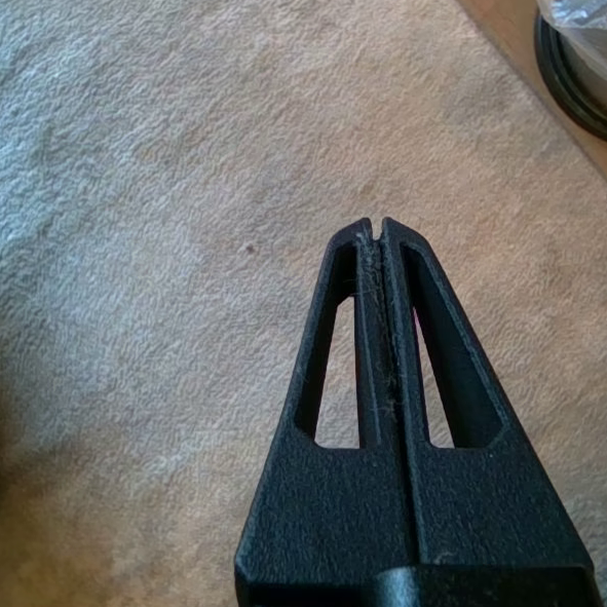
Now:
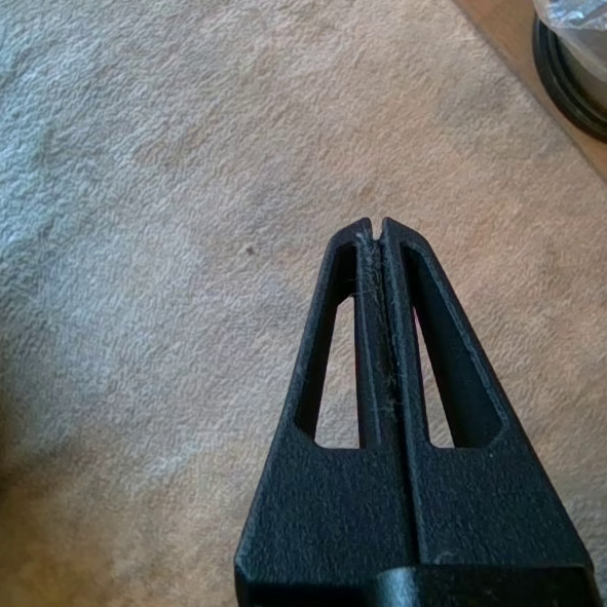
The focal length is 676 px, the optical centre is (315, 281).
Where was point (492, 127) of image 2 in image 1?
[493, 125]
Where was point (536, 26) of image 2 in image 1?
[538, 24]
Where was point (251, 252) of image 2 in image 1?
[251, 250]
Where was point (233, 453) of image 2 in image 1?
[233, 452]
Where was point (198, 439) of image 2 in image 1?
[198, 437]
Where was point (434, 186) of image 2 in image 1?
[435, 184]
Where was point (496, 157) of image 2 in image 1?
[497, 156]
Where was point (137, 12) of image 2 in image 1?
[136, 9]
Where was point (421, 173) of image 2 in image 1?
[422, 171]
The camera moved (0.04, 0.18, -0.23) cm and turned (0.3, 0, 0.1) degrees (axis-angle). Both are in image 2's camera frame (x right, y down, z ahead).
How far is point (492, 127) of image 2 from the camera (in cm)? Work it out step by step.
In image 1: (493, 125)
Lens distortion: small
Corrected for the turn = (493, 125) rotated by (-0.3, 0, -0.1) degrees = (493, 128)
Parallax in x = 493 - 492 = 1 px, too small to triangulate
Depth ≈ 69.7 cm
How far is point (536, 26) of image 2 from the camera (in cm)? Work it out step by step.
In image 1: (538, 24)
Lens distortion: small
Corrected for the turn = (538, 24) rotated by (-0.3, 0, -0.1) degrees = (537, 28)
Parallax in y = 28 - 26 = 2 px, too small to triangulate
Depth ≈ 70.9 cm
